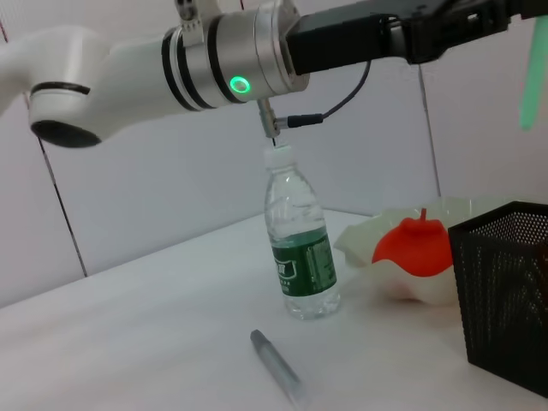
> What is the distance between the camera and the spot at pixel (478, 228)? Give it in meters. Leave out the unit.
0.385
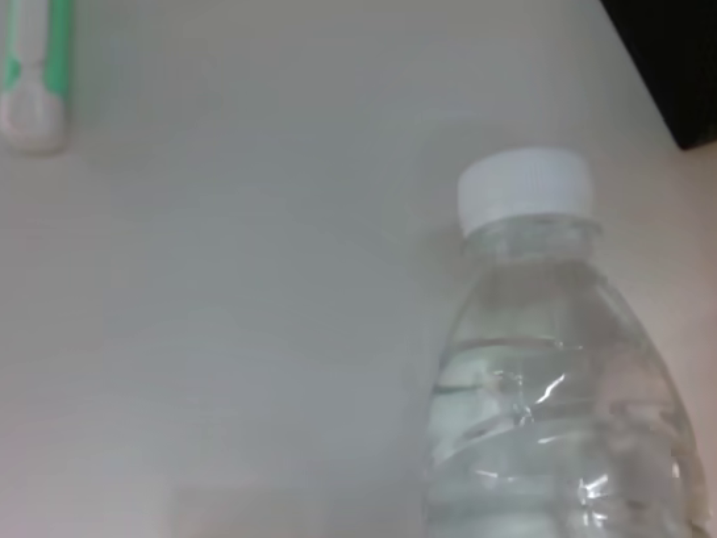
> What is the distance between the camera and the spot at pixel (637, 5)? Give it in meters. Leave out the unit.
0.234
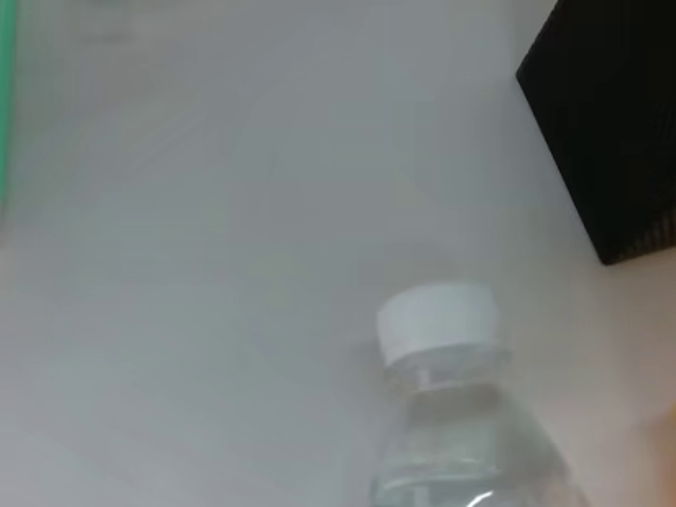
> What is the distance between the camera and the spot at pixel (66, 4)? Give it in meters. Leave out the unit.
0.310
